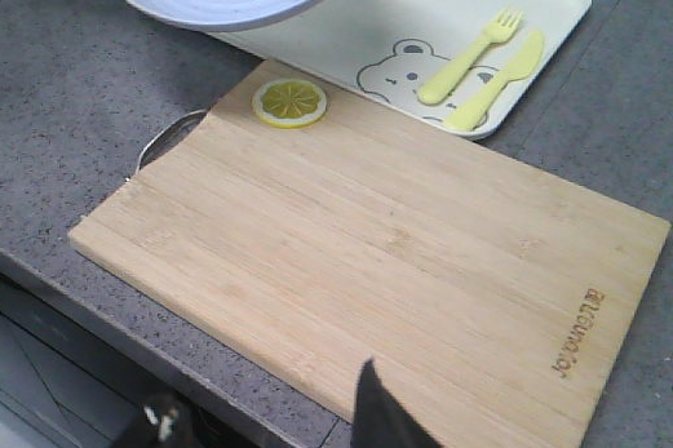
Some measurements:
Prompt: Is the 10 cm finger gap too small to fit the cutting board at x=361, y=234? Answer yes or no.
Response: Yes

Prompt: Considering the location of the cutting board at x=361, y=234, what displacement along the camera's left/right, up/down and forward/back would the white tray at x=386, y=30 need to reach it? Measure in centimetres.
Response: 5.0 left, then 19.5 down, then 16.3 back

